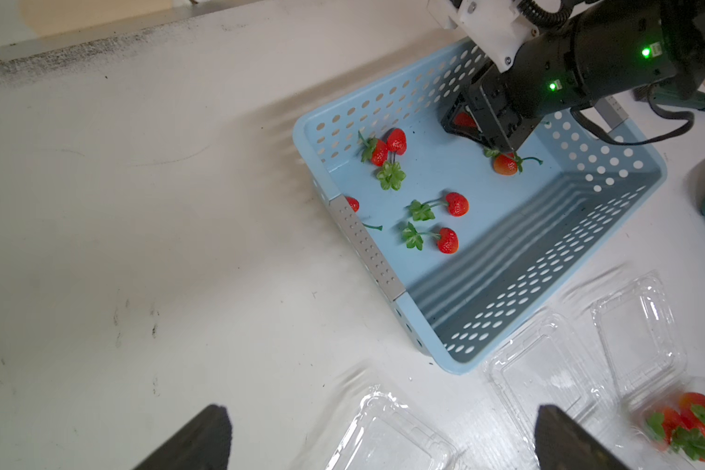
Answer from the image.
The gripper tips — how far from the red strawberry at (457, 202) (m)? Number only.
0.256
The gripper tips — how far from the light blue perforated basket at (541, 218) (m)? Number only.
0.322
